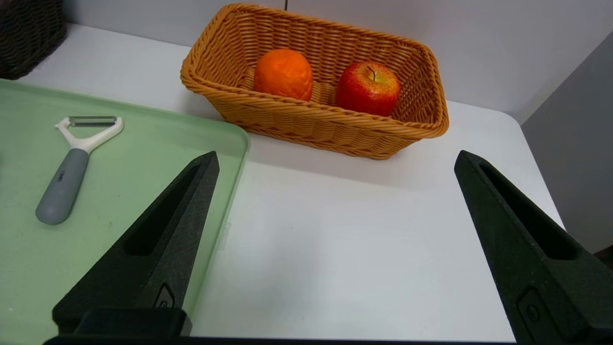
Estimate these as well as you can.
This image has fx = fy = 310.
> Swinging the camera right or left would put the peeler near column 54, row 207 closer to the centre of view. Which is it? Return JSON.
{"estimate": "left"}
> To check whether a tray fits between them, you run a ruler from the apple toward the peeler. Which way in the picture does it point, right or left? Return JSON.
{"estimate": "left"}
